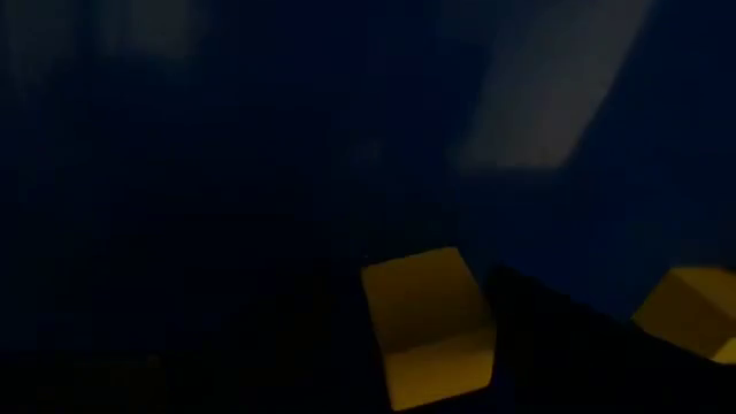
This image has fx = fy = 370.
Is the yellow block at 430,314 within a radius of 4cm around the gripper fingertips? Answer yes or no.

Yes.

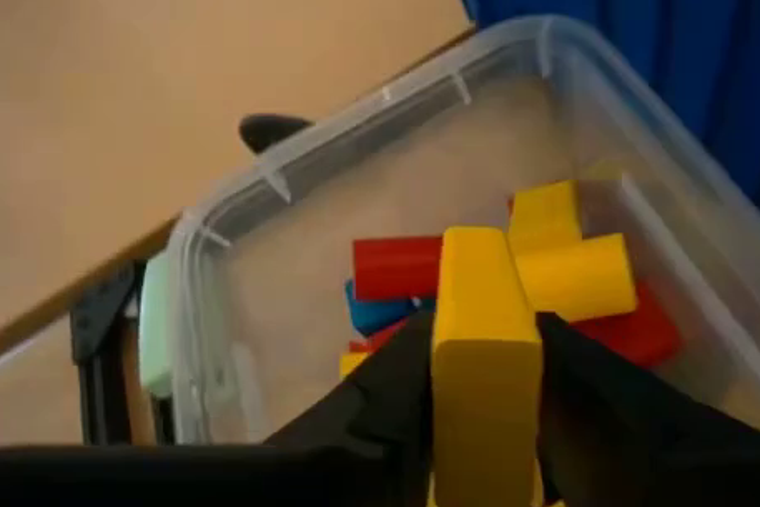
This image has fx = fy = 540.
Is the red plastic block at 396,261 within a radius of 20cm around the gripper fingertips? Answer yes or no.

Yes.

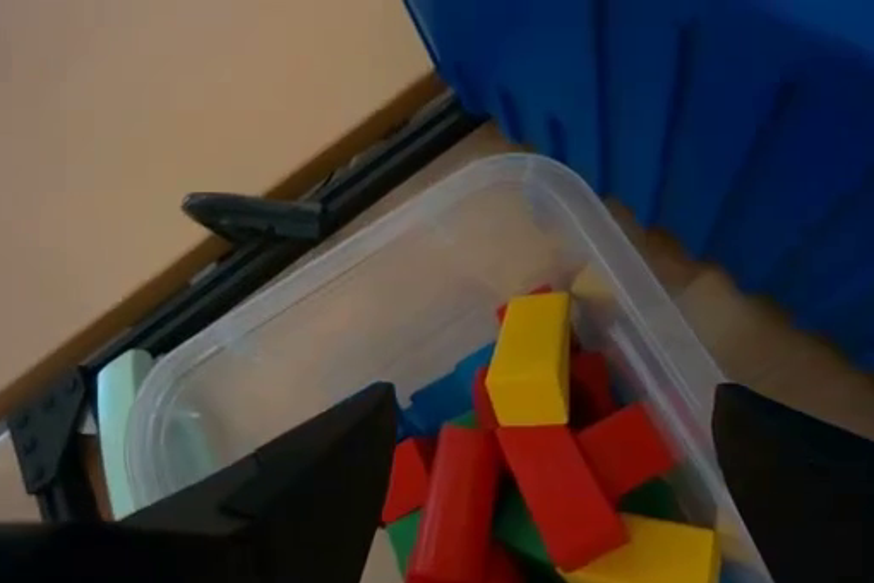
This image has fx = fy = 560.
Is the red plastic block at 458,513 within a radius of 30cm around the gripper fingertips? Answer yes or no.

Yes.

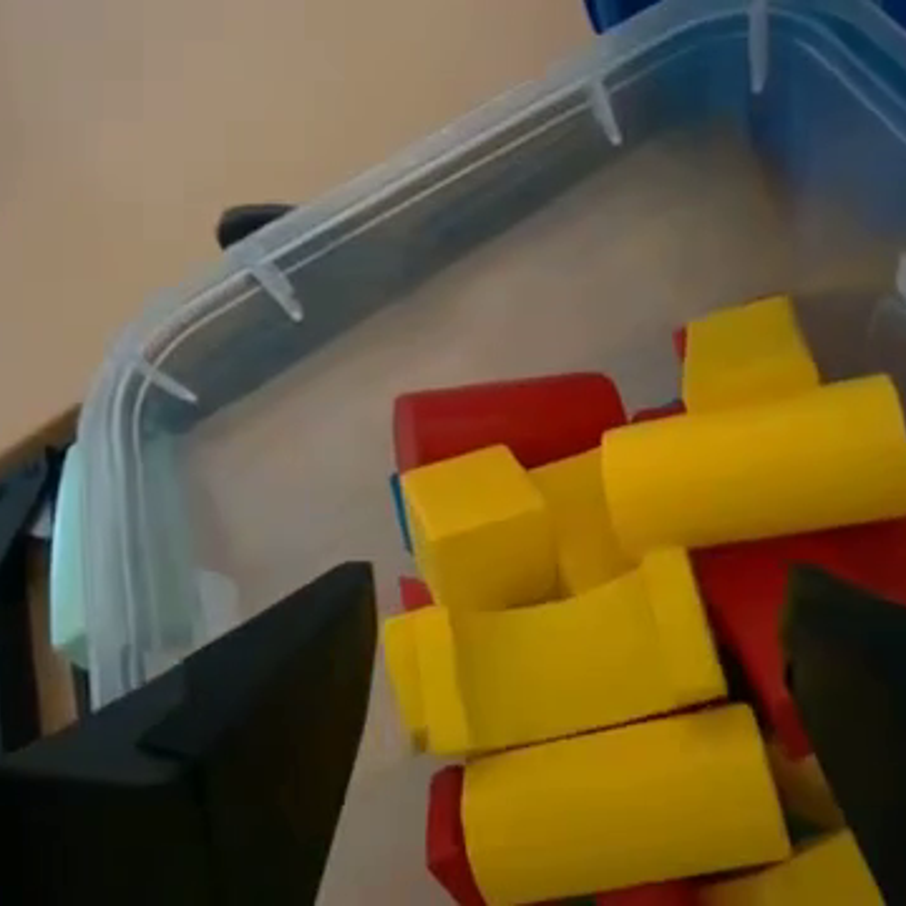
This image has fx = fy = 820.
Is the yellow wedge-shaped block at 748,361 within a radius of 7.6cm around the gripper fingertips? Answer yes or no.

No.

